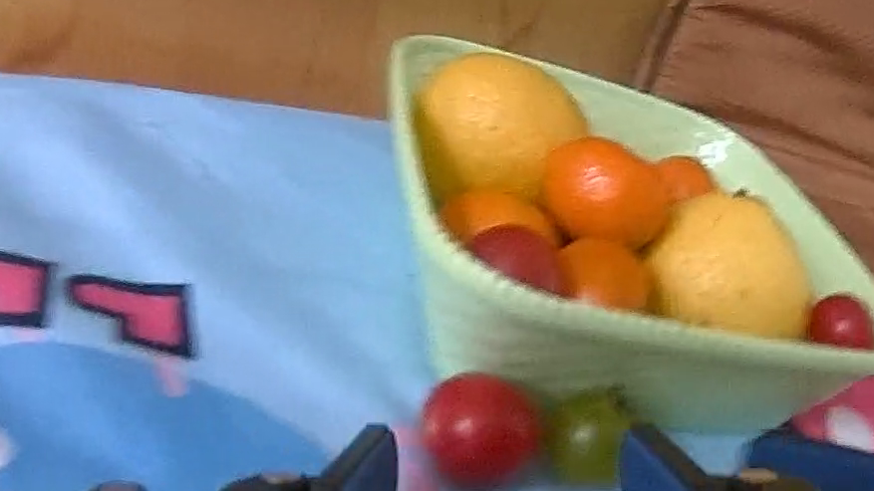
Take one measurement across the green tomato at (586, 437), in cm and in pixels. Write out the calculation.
Real size ≈ 2.5 cm
Opposite edges: (582, 486), (590, 395)
Size in pixels = √((590 − 582)² + (486 − 395)²) = 91 px
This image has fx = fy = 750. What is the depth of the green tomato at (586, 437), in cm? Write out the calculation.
Depth = focal length × real size / size in pixels = 750 × 2.5 / 91 = 20.6 cm
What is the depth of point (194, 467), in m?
0.15
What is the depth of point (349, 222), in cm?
25.3
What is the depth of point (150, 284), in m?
0.19
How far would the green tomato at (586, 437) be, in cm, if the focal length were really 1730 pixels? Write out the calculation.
Depth = focal length × real size / size in pixels = 1730 × 2.5 / 91 = 47.5 cm
